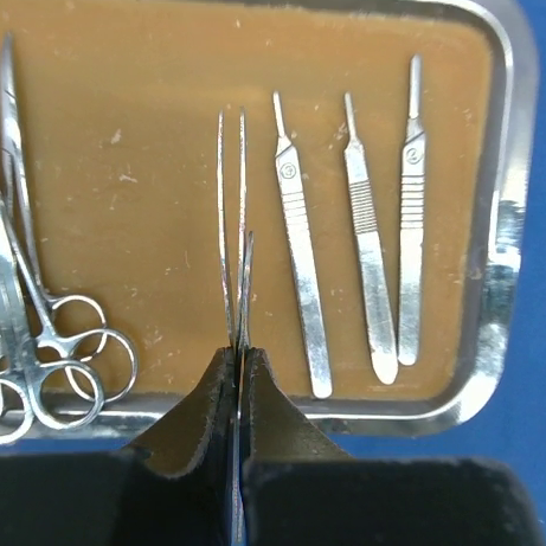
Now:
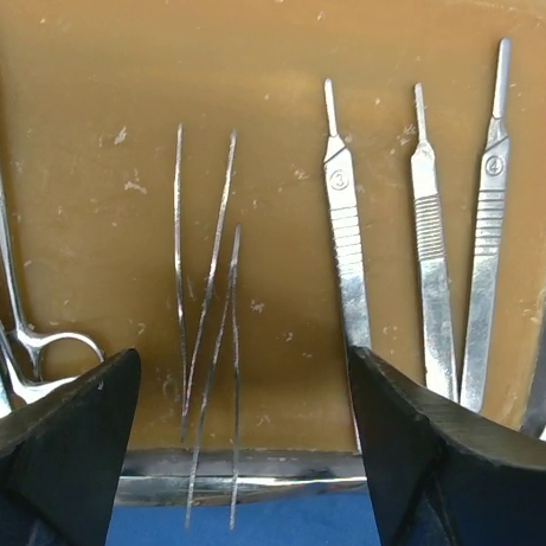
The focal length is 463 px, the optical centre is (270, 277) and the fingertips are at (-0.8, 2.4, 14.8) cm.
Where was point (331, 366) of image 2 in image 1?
[288, 322]
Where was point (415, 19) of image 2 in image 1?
[342, 43]
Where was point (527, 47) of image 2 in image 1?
[435, 62]
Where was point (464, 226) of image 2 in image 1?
[393, 205]
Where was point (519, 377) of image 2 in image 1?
[448, 331]
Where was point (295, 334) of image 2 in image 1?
[258, 296]
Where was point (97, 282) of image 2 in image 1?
[98, 255]
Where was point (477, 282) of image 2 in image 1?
[405, 251]
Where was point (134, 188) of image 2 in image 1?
[127, 180]
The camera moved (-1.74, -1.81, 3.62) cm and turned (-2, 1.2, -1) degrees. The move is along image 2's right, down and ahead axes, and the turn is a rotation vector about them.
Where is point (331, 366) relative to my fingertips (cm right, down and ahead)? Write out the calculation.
Match in image 1: (288, 322)
Lens distortion: small
Without the rotation = (288, 322) rotated by (2, -1.2, 1) degrees = (278, 306)
Shift in y = 306 − 366 = -60 px
Pixels from centre = 306 − 277 = 29 px
Depth = (focal length × move down − pixels from centre × move ahead) ÷ shift = (463 × (-1.81) − 29 × 3.62) ÷ (-60) = (-838.03 − 104.98) ÷ (-60) = -943.01 ÷ (-60) = 15.7 cm
Right of the camera = (x − centre x) × depth ÷ focal length = (331 − 270) × 15.7 ÷ 463 = 2.1 cm
Down from the camera = (y − centre y) × depth ÷ focal length = (366 − 277) × 15.7 ÷ 463 = 3.0 cm
From the fingertips = (right, down, depth) − fingertips = (2.1, 3.0, 15.7) − (-0.8, 2.4, 14.8) = (2.9, 0.6, 0.9) cm
Between the fingers? maybe
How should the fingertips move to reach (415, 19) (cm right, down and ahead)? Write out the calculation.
Match in image 1: (342, 43)
Lens distortion: small
Without the rotation = (342, 43) rotated by (2, -1.2, 1) degrees = (338, 24)
Shift in x = 338 − 415 = -77 px
Pixels from centre = 338 − 270 = 68 px
Depth = (focal length × move right − pixels from centre × move ahead) ÷ shift = (463 × (-1.74) − 68 × 3.62) ÷ (-77) = (-805.62 − 246.16) ÷ (-77) = -1051.78 ÷ (-77) = 13.7 cm
Right of the camera = (x − centre x) × depth ÷ focal length = (415 − 270) × 13.7 ÷ 463 = 4.3 cm
Down from the camera = (y − centre y) × depth ÷ focal length = (19 − 277) × 13.7 ÷ 463 = -7.6 cm
From the fingertips = (right, down, depth) − fingertips = (4.3, -7.6, 13.7) − (-0.8, 2.4, 14.8) = (5.1, -10.0, -1.1) cm
Between the fingers? no
